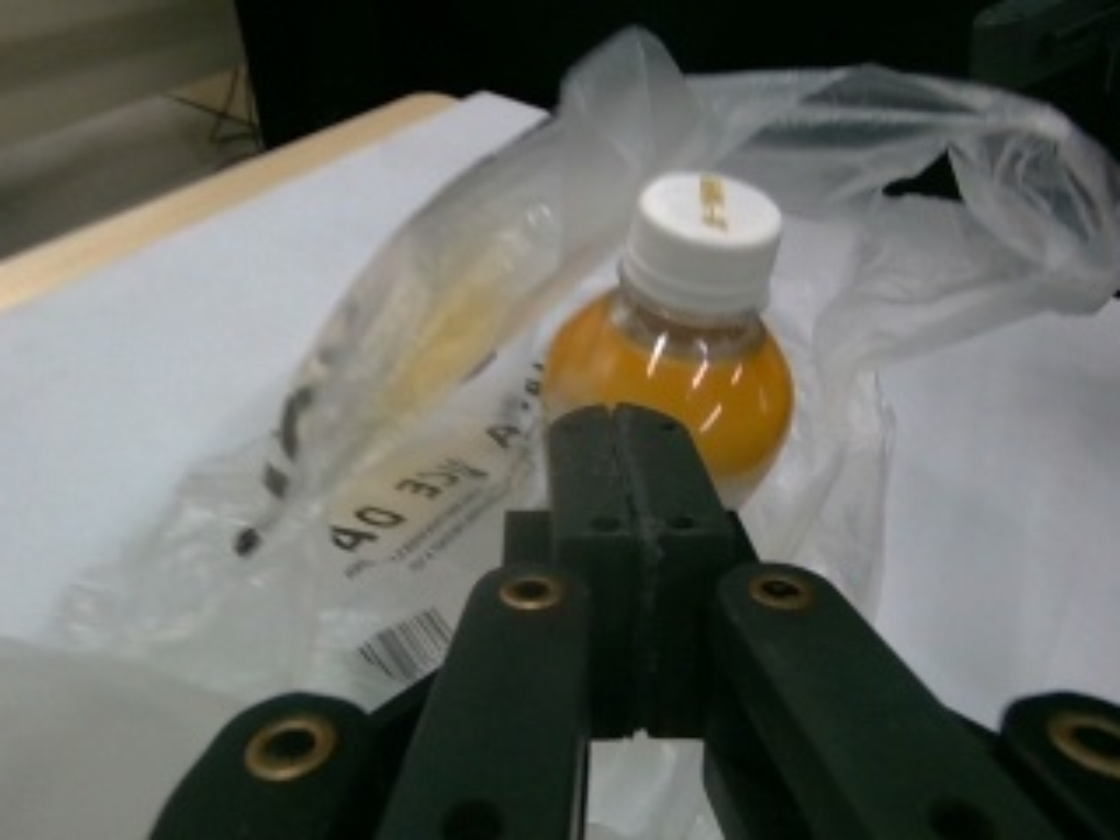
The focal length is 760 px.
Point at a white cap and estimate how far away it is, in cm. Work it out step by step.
Location: (705, 222)
Endpoints: (631, 231), (776, 258)
Apparent size = √((776 − 631)² + (258 − 231)²) = 147 px
True size ≈ 2.9 cm
Distance = focal length × true size ÷ apparent size = 760 × 2.9 ÷ 147 = 15.0 cm
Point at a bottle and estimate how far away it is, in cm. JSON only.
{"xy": [670, 348], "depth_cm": 16.3}
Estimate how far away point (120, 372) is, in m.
0.35
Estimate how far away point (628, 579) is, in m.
0.08
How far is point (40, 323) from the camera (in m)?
0.37
